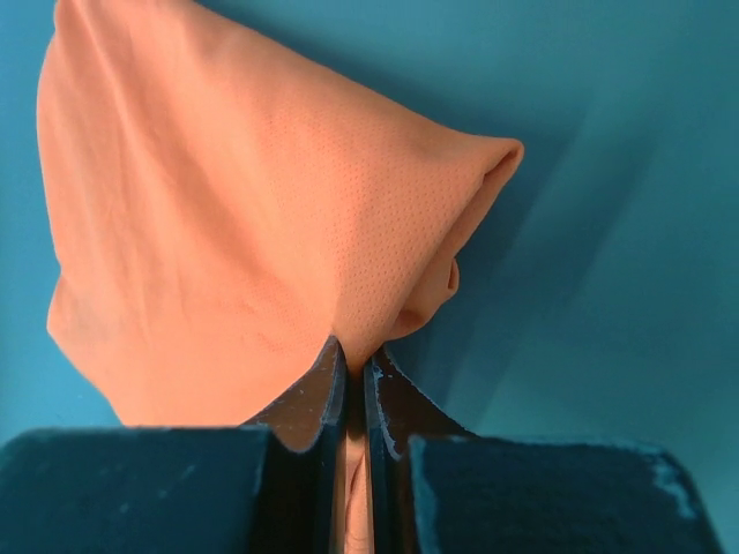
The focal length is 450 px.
- Say the depth of point (722,39). Report lengths in centimetres.
- roughly 10.2 centimeters
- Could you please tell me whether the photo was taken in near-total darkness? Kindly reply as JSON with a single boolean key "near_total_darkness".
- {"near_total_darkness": false}
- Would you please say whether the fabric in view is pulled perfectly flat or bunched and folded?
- Bunched and folded
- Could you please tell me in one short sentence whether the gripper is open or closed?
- The gripper is closed, pinching the material between its fingers.
- Say the depth of the orange shirt at (232,221). Report lengths in centimetres.
- roughly 17.1 centimeters
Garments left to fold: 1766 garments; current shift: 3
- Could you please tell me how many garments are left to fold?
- 1766 garments
